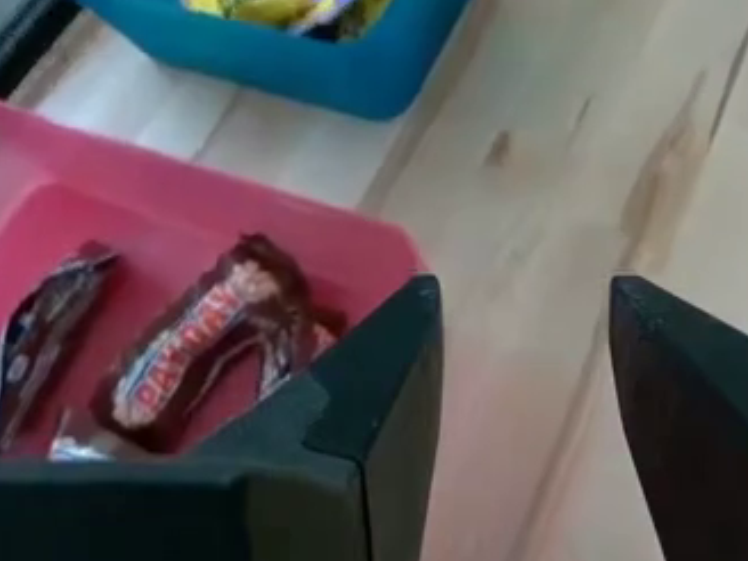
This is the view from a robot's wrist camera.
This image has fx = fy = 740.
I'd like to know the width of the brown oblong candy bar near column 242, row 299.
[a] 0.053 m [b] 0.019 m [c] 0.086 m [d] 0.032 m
d
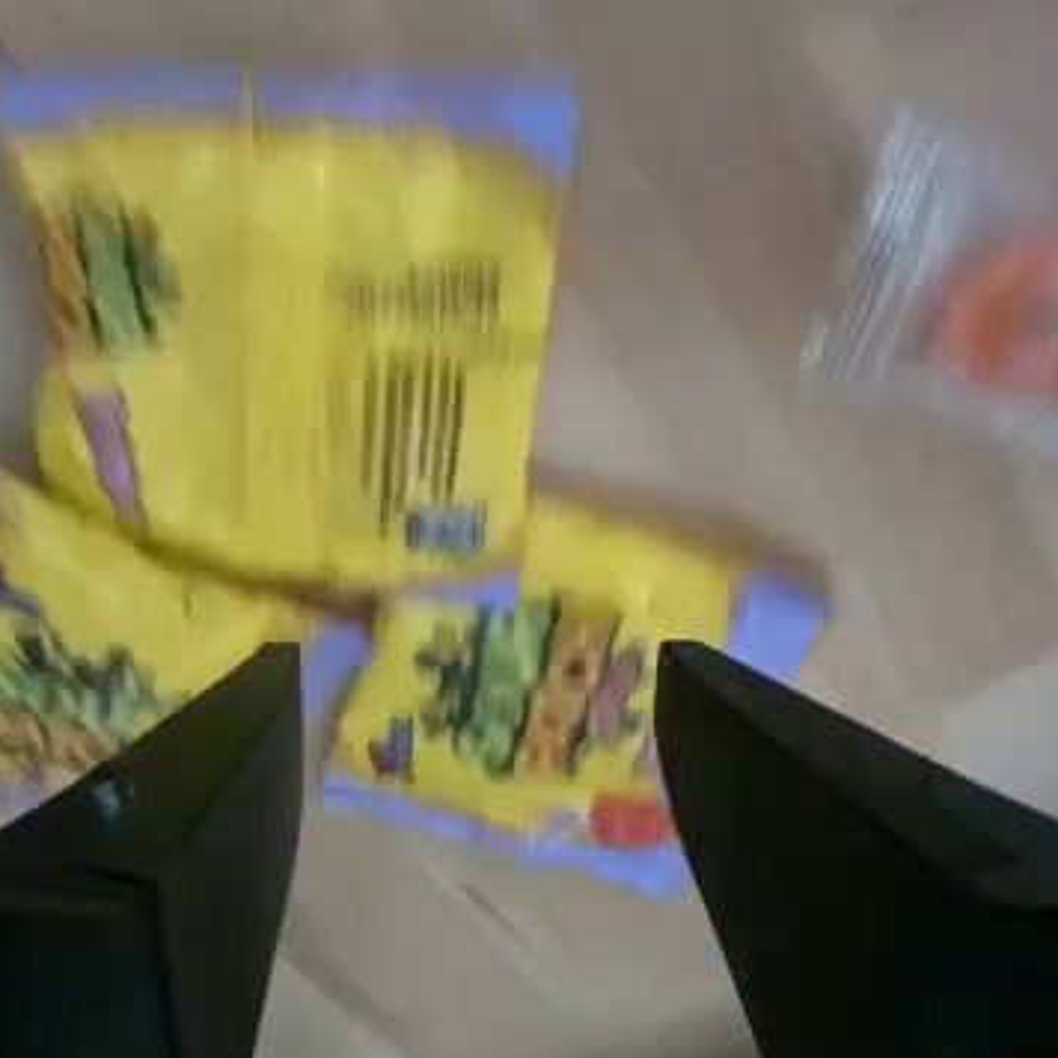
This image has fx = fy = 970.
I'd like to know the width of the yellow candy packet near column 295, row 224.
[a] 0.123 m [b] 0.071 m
b
